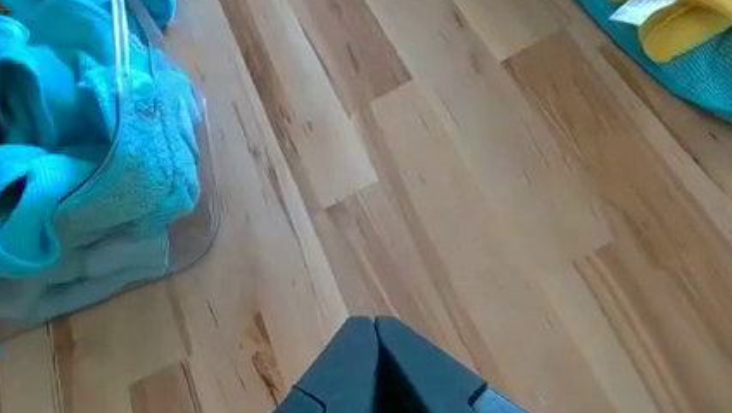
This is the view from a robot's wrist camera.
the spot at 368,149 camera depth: 0.321 m.
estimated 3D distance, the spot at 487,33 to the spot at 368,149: 0.095 m.
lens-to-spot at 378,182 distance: 0.310 m.
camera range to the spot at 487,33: 0.331 m.
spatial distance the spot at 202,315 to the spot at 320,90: 0.152 m.
